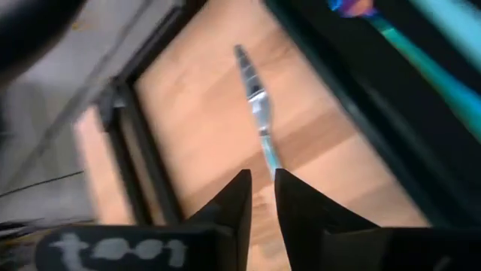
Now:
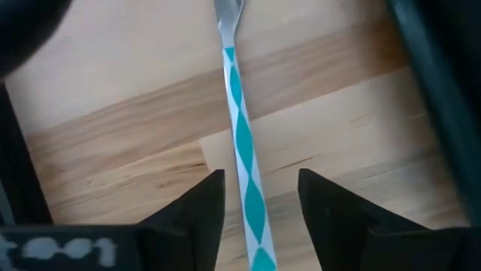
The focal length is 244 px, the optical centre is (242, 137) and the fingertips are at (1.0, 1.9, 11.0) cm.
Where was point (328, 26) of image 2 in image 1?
[318, 112]
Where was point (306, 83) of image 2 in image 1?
[313, 147]
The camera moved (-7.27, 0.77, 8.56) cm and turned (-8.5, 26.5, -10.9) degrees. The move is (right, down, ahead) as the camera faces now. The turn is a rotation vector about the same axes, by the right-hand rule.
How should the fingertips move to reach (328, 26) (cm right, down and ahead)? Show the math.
In image 1: (318, 112)
Lens distortion: small
Corrected for the turn = (318, 112) rotated by (8.5, -26.5, 10.9) degrees = (210, 80)
Parallax in x = 210 - 328 = -118 px
Pixels from centre = 210 - 242 = -32 px
Depth = (focal length * move right - pixels from centre * move ahead) / parallax = (244 * (-7.27) - (-32) * 8.56) / (-118) = (-1773.88 - (-273.92)) / (-118) = -1499.96 / (-118) = 12.7 cm
Right of the camera = (x - centre x) * depth / focal length = (328 - 242) * 12.7 / 244 = 4.5 cm
Down from the camera = (y - centre y) * depth / focal length = (26 - 137) * 12.7 / 244 = -5.8 cm
Offset = (right, down, depth) - fingertips = (4.5, -5.8, 12.7) - (1.0, 1.9, 11.0) = (3.5, -7.7, 1.7) cm
Between the fingers? no
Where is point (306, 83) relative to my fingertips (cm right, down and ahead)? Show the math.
In image 1: (313, 147)
Lens distortion: small
Corrected for the turn = (313, 147) rotated by (8.5, -26.5, 10.9) degrees = (199, 113)
Parallax in x = 199 - 306 = -107 px
Pixels from centre = 199 - 242 = -43 px
Depth = (focal length * move right - pixels from centre * move ahead) / parallax = (244 * (-7.27) - (-43) * 8.56) / (-107) = (-1773.88 - (-368.08)) / (-107) = -1405.8 / (-107) = 13.1 cm
Right of the camera = (x - centre x) * depth / focal length = (306 - 242) * 13.1 / 244 = 3.4 cm
Down from the camera = (y - centre y) * depth / focal length = (83 - 137) * 13.1 / 244 = -2.9 cm
Offset = (right, down, depth) - fingertips = (3.4, -2.9, 13.1) - (1.0, 1.9, 11.0) = (2.4, -4.8, 2.1) cm
Between the fingers? no
